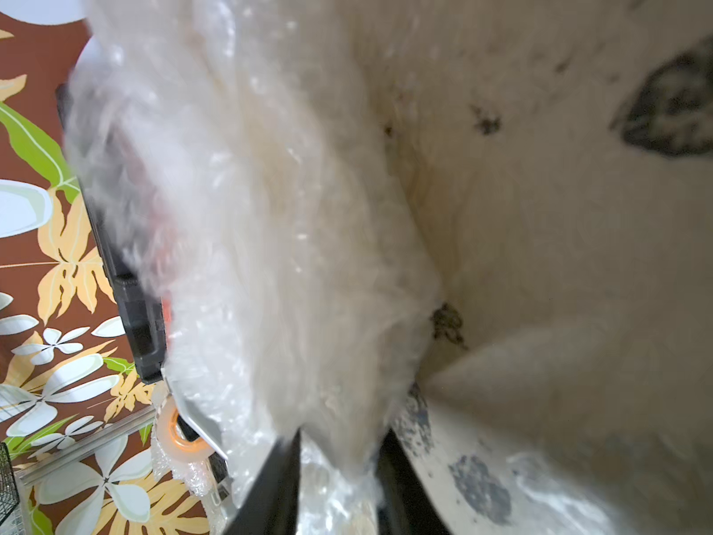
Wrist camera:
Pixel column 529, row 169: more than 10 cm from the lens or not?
Nope.
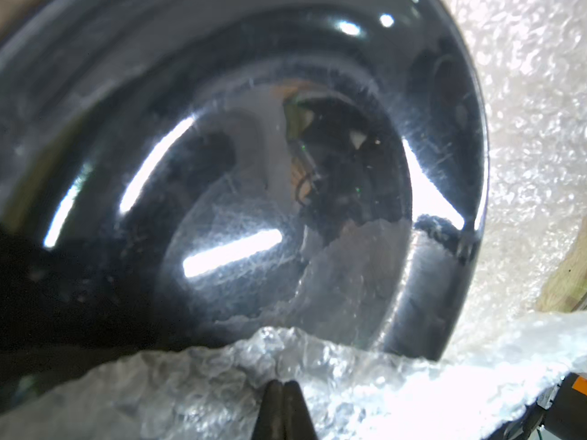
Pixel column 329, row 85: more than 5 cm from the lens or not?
Yep.
